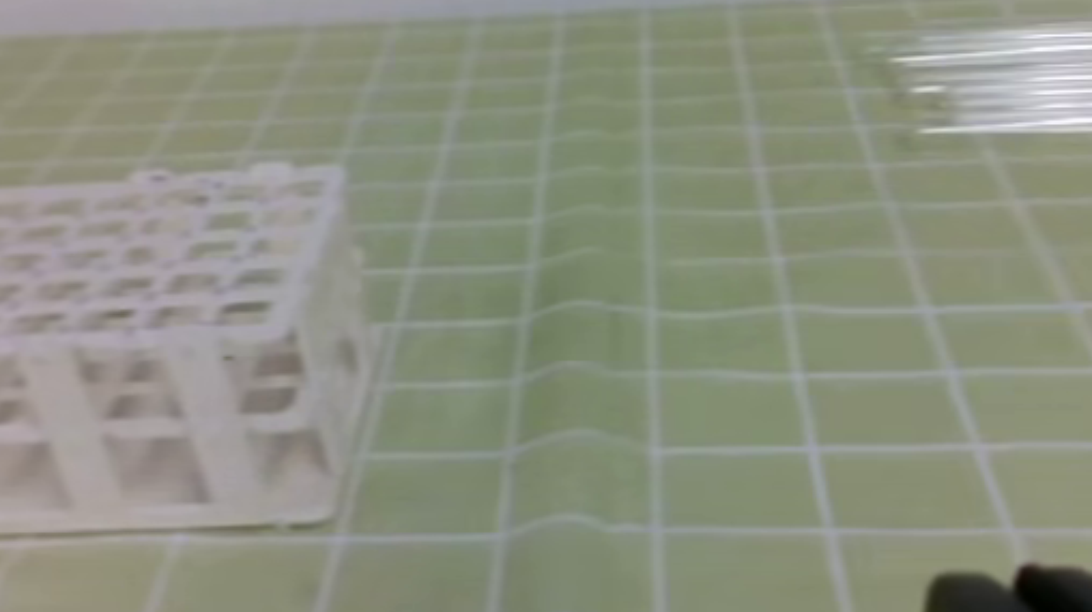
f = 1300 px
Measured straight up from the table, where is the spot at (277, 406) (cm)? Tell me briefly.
It's 3.4 cm up.
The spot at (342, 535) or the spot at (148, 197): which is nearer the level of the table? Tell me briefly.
It's the spot at (342, 535).
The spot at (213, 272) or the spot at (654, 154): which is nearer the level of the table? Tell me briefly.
The spot at (654, 154) is lower.
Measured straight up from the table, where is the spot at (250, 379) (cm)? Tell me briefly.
It's 4.4 cm up.
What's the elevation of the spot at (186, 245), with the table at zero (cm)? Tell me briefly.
Its height is 6.5 cm.
